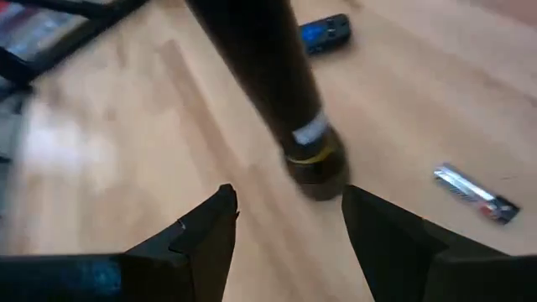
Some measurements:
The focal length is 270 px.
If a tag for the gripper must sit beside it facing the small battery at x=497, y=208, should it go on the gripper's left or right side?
Right.
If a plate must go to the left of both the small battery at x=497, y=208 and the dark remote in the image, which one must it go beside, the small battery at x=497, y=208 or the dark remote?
The dark remote.
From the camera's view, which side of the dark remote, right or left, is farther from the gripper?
Right.
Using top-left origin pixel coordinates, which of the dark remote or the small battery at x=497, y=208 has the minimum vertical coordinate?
The dark remote.
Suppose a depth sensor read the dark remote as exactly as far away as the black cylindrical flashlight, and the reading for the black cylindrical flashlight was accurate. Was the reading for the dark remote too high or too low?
Too low.
